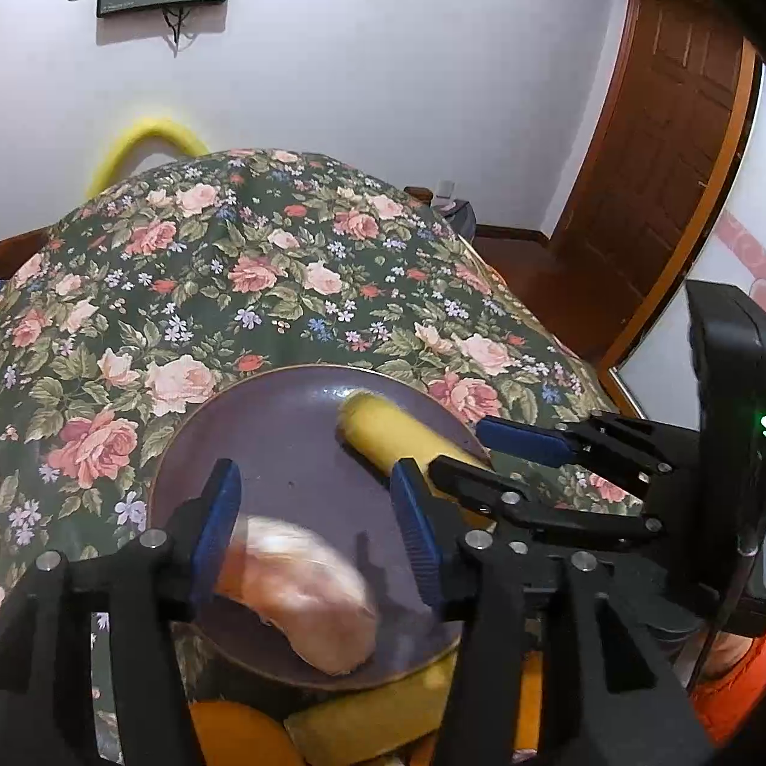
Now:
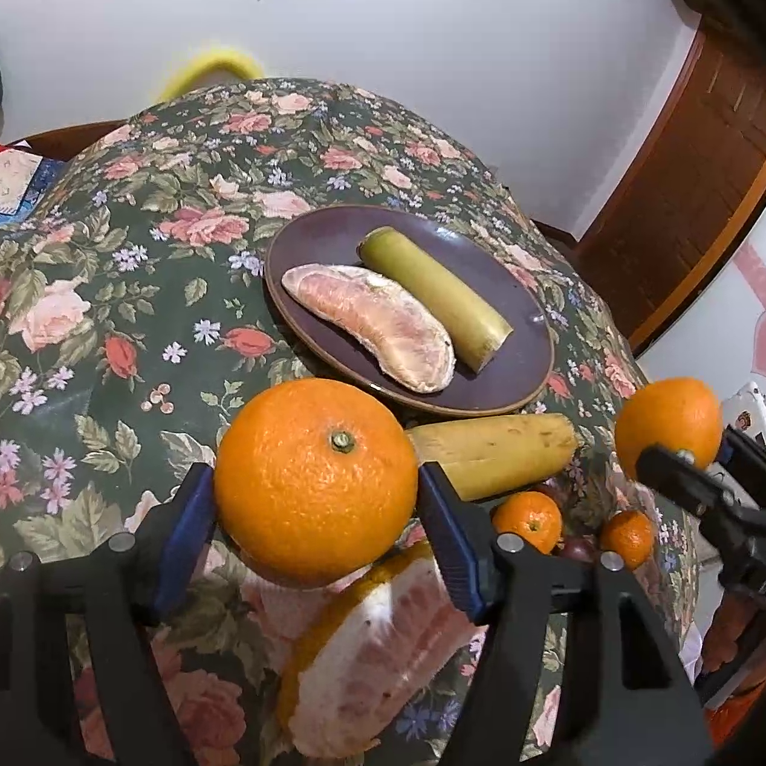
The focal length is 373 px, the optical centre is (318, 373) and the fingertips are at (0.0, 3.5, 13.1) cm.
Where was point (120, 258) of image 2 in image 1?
[16, 523]
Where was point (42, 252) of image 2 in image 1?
out of view
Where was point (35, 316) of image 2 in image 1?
out of view
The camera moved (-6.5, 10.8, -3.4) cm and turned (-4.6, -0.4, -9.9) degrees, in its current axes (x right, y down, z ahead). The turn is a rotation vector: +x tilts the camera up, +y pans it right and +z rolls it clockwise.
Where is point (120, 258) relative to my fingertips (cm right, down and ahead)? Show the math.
Match in image 1: (16, 523)
Lens distortion: too large to triangulate
Depth ≈ 18.5 cm
Right of the camera ≈ -11.3 cm
Down from the camera ≈ -6.6 cm
From the fingertips = (right, down, depth) - fingertips = (-11.3, -6.6, 18.5) - (0.0, 3.5, 13.1) = (-11.3, -10.1, 5.4) cm
Between the fingers? no
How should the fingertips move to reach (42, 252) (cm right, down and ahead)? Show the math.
Match in image 1: out of view, so can't triangulate
Depth ≈ 16.1 cm
Right of the camera ≈ -15.7 cm
Down from the camera ≈ -6.9 cm
From the fingertips = (right, down, depth) - fingertips = (-15.7, -6.9, 16.1) - (0.0, 3.5, 13.1) = (-15.7, -10.4, 3.0) cm
Between the fingers? no
